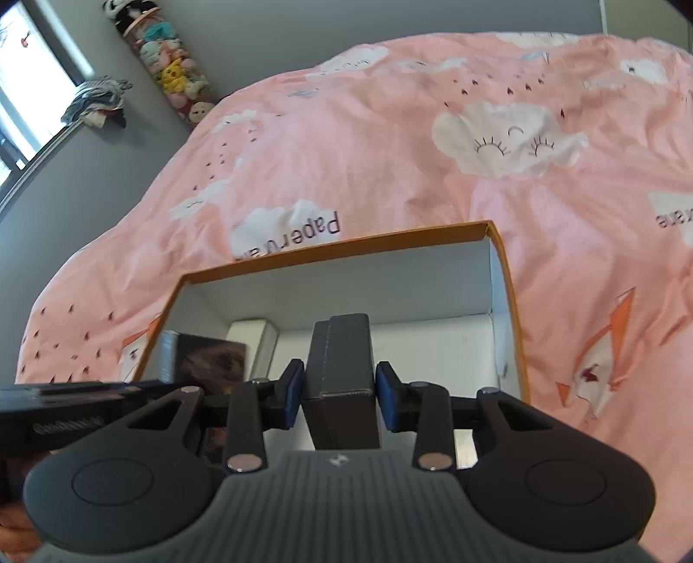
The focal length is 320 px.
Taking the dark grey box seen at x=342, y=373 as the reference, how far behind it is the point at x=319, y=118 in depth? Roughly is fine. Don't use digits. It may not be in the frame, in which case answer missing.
Eleven inches.
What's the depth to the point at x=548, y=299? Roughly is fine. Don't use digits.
Nine inches.
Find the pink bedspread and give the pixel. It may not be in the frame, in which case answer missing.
x=390, y=143
